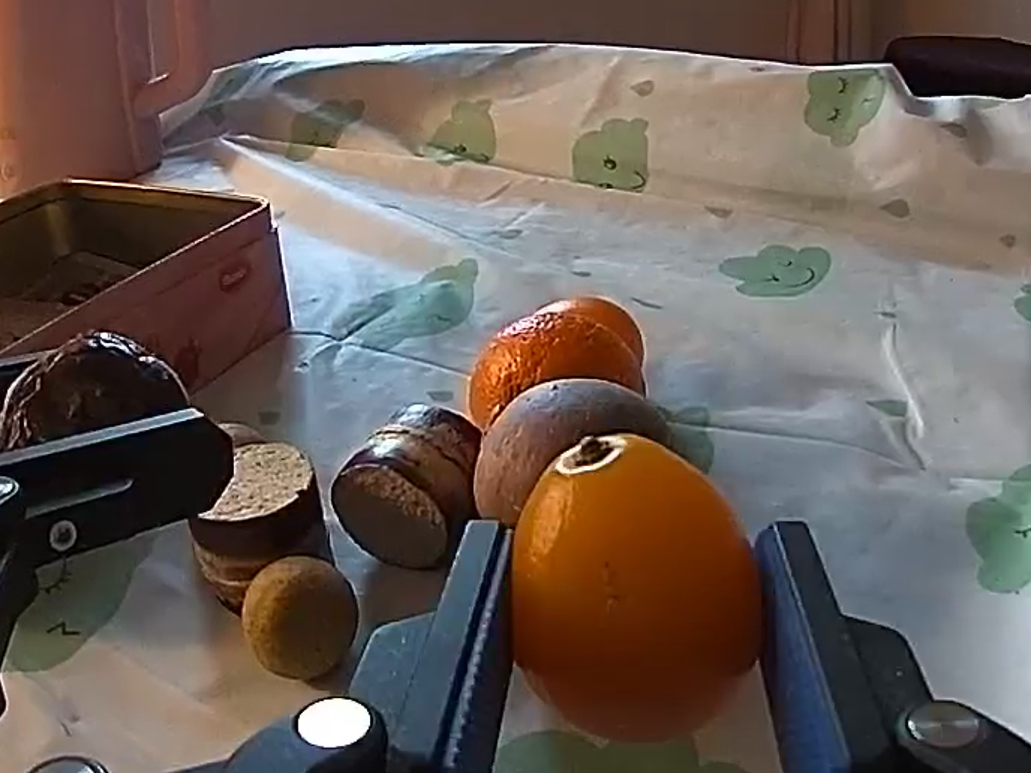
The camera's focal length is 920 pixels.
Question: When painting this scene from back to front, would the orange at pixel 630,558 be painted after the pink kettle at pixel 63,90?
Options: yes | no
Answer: yes

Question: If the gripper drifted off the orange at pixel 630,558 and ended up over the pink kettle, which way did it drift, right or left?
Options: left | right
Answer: left

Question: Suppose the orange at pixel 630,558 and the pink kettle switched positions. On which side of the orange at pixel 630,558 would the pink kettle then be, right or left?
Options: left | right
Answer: right

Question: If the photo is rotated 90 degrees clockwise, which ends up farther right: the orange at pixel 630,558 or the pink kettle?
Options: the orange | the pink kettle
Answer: the pink kettle

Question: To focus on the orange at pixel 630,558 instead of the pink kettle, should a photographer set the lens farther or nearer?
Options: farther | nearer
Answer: nearer

